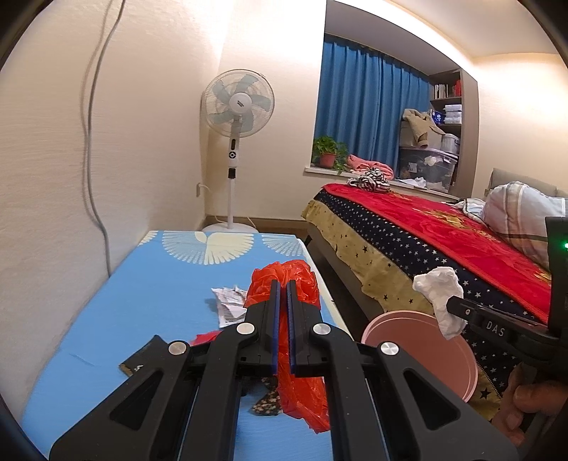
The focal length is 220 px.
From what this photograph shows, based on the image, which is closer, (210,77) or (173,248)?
(173,248)

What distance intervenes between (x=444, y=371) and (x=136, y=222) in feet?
2.736

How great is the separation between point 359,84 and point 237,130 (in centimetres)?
172.8

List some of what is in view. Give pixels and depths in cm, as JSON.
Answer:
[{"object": "blue tabletop", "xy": [149, 301], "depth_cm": 32.7}, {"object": "pink bin", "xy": [426, 340], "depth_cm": 35.5}, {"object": "crumpled paper", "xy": [229, 305], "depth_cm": 33.4}, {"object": "dark patterned scrap", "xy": [266, 404], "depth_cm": 18.7}, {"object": "crumpled red plastic bag", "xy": [304, 397], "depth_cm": 10.0}, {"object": "standing fan", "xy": [236, 106], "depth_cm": 106.9}]

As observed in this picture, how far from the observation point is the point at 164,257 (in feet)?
1.578

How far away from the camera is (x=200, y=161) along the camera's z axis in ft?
4.172

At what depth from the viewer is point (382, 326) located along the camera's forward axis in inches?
14.54

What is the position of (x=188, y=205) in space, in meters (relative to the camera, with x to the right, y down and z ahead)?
(-0.511, -0.142, 1.089)

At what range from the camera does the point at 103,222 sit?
0.340m

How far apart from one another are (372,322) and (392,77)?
2.889 meters

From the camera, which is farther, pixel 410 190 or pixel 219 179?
pixel 410 190

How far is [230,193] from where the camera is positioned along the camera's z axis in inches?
54.73

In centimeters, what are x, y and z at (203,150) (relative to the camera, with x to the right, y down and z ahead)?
(-54.3, -55.4, 134.7)

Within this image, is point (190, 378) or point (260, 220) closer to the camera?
point (190, 378)

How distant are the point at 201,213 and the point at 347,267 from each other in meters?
1.064

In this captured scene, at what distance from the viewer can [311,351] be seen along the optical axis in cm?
7.1

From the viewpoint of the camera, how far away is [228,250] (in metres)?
0.558

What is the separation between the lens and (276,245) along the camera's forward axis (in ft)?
1.960
